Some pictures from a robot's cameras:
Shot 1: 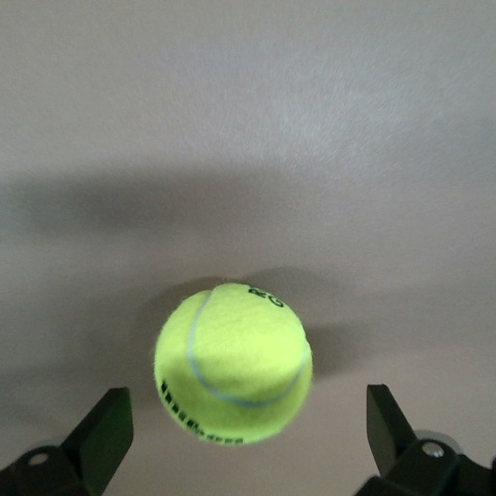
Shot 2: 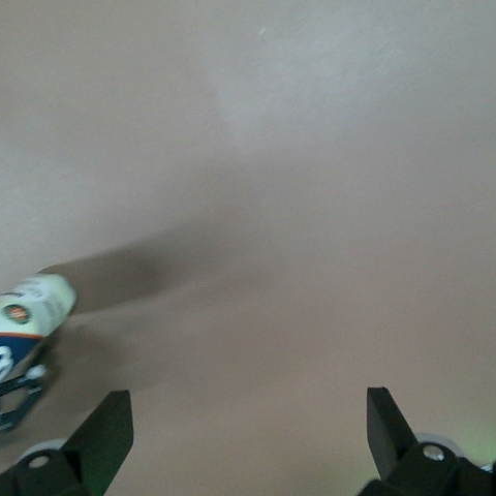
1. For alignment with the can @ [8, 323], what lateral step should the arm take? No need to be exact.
26 cm left
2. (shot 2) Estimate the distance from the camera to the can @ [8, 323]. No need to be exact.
41 cm
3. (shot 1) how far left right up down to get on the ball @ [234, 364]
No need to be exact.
0 cm left, 2 cm up
